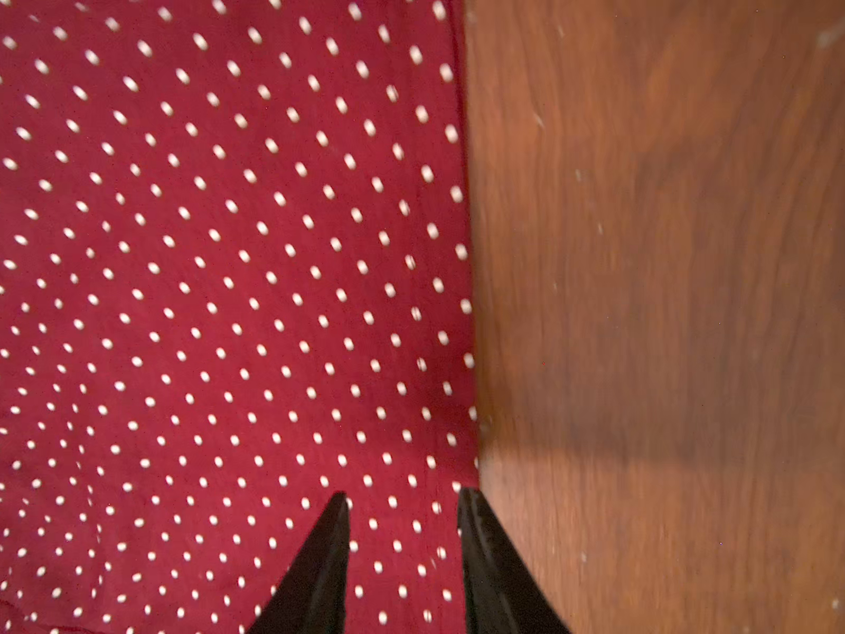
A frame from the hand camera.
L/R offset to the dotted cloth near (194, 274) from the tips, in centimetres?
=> left 8.6
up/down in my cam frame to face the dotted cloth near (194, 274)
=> up
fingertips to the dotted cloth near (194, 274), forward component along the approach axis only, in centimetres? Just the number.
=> 6.4
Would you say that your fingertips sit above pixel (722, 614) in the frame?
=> yes
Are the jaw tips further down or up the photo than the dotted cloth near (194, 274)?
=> down
